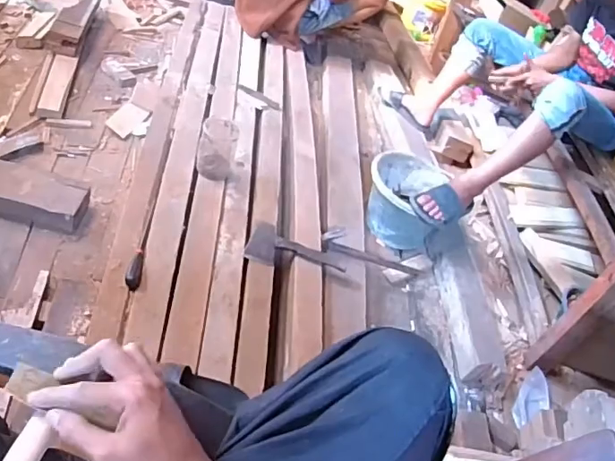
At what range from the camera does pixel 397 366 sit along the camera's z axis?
0.460 meters

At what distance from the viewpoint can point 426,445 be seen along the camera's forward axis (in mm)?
451

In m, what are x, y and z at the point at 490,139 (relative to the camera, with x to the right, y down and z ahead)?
(0.849, -0.434, 2.411)

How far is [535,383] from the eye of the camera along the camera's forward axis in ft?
5.106

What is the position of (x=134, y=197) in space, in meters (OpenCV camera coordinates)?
(-0.434, -0.091, 1.351)

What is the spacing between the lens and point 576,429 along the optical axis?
1007mm

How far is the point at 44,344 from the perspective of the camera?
481 millimetres

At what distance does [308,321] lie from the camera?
4.290 ft

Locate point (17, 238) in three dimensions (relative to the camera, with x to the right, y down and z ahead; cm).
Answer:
(-75.3, 0.1, 130.8)

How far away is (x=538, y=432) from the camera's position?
4.085 ft

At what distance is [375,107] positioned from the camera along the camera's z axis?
2.415m

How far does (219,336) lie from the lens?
1143 millimetres
